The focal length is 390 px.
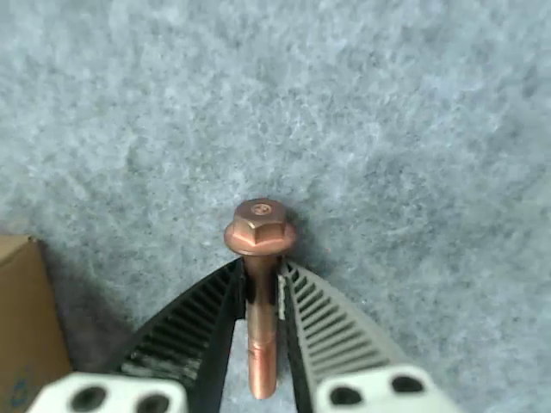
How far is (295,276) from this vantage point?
114mm

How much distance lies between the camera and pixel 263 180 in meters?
0.112

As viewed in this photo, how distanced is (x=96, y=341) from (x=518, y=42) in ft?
0.515

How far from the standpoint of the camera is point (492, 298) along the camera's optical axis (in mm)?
125

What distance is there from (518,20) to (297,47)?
0.054 metres

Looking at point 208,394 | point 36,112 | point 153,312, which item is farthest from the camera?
point 153,312

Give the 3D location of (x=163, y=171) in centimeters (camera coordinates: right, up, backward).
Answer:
(-3.2, 1.0, -11.2)

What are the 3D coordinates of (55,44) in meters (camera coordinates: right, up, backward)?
(-0.057, 0.042, -0.100)

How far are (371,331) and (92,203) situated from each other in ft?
0.286

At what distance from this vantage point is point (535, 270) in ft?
0.395

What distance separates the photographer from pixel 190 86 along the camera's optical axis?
10.3 cm

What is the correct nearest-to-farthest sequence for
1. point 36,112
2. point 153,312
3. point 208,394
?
point 208,394, point 36,112, point 153,312

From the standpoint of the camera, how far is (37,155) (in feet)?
0.367

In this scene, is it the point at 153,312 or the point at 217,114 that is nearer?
the point at 217,114

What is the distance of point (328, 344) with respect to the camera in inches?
3.49

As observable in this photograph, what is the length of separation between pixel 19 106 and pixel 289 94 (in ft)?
0.244

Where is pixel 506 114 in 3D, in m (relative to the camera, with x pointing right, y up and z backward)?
(0.061, 0.025, -0.103)

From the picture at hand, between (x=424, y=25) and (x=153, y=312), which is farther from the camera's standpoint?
(x=153, y=312)

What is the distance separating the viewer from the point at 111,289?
129 millimetres

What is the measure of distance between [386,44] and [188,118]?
2.16 inches

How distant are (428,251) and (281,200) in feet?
0.157

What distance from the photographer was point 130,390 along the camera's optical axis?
7.2cm
